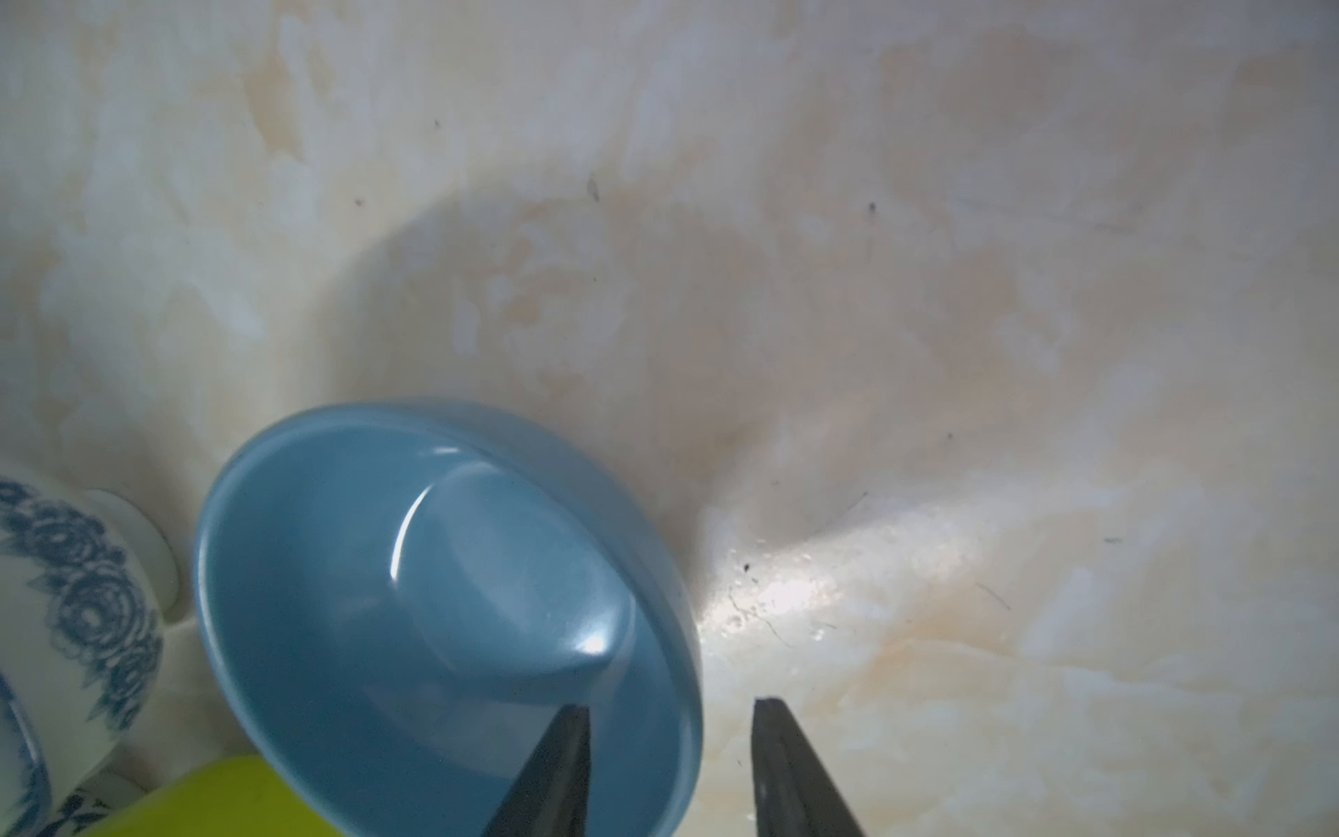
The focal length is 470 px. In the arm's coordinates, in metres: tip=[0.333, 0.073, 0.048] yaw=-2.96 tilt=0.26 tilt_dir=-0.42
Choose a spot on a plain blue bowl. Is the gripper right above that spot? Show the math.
Plain blue bowl: pixel (439, 582)
Where the gripper would land: (697, 585)
Error right in the picture ≈ -0.076 m
Error up in the picture ≈ -0.005 m
Picture right, in the arm's axes = (cos(yaw), sin(yaw)) = (cos(-2.96), sin(-2.96)) = (-0.984, -0.181)
Picture up, in the arm's axes = (-sin(yaw), cos(yaw)) = (0.181, -0.984)
Move = error right · picture right + error up · picture up = -0.076 · (-0.984, -0.181) + (-0.005) · (0.181, -0.984) = (0.074, 0.019) m
New position = tip + move = (0.333, 0.073) + (0.074, 0.019) = (0.407, 0.092) m
Distance to move = √(0.074² + 0.019²) = 0.076 m
Lined up (within 0.02 m)? 0.076 ≥ 0.02, so no
